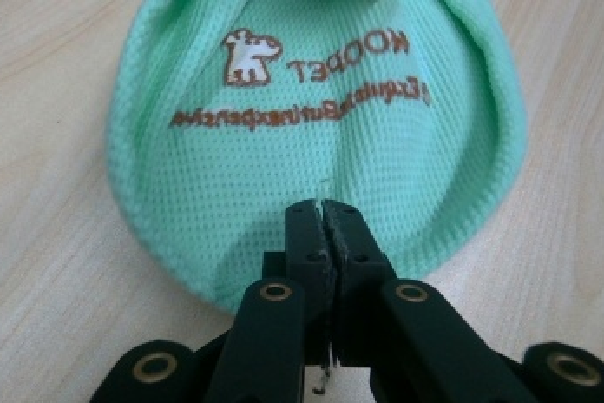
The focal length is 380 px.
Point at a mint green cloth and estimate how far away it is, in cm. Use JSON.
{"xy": [292, 99], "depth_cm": 11.0}
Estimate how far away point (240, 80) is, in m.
0.109
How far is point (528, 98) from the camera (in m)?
0.144
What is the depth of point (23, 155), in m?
0.112
